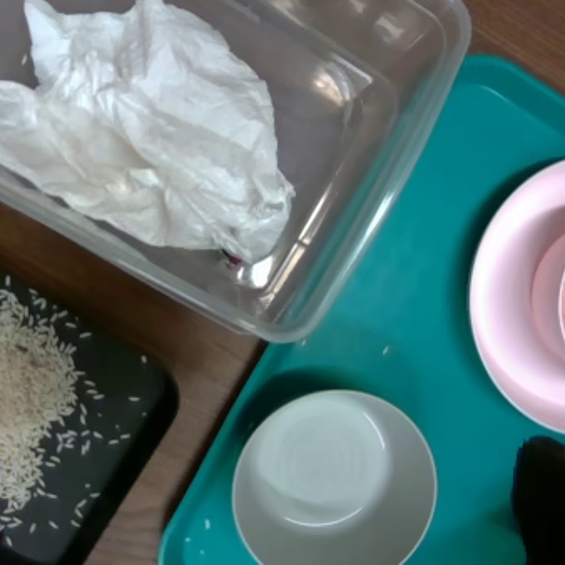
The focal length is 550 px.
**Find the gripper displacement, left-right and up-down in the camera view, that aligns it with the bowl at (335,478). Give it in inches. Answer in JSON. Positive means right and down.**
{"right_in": 2.0, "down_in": 8.4}

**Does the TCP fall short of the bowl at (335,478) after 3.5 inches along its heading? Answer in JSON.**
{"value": true}

